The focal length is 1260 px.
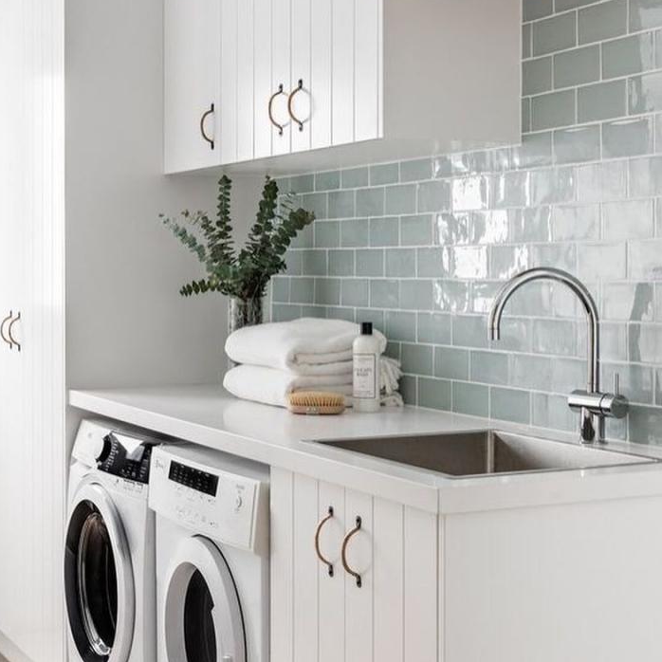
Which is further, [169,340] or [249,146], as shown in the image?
[169,340]

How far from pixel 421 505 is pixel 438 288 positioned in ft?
3.81

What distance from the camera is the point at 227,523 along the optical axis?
2.46 m

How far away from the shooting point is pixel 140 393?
3352 mm

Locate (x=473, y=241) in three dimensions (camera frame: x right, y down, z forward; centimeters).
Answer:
(32, -20, 284)

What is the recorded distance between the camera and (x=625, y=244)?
2.41 m

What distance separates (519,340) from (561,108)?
498 mm

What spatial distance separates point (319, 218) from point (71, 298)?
28.2 inches

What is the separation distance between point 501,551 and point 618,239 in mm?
773

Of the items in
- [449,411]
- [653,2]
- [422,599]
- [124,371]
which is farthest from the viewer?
[124,371]

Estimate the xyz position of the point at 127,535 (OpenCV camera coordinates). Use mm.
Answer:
(-489, 491, 3005)

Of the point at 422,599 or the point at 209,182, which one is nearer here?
the point at 422,599

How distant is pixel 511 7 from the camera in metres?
2.63

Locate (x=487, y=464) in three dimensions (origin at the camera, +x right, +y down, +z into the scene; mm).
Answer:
(322, 275, 2610)

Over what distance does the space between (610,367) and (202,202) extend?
155cm

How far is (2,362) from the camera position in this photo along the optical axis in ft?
12.8

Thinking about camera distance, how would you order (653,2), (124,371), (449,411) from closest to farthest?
(653,2) → (449,411) → (124,371)

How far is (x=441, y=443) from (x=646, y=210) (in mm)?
611

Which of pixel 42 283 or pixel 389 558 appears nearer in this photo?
pixel 389 558

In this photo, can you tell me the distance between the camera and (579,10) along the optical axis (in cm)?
250

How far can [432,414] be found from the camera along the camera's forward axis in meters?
2.88

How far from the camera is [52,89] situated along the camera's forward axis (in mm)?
3473

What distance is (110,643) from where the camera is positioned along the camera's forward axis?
318 cm
